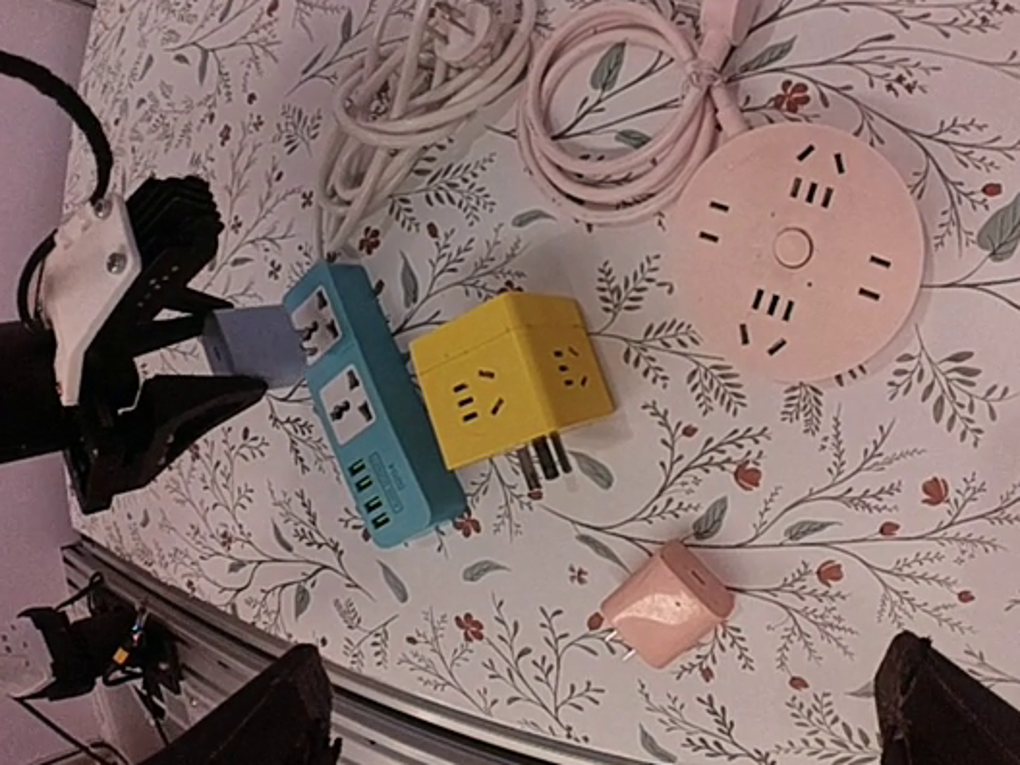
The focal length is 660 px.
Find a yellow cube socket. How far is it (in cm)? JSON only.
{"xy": [509, 373], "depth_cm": 25.7}
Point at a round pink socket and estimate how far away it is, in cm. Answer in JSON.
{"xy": [796, 228], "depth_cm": 23.8}
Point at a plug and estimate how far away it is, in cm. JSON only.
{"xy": [673, 601], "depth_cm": 26.3}
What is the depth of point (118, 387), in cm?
21.4
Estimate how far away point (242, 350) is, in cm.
28.6
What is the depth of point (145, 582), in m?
0.516
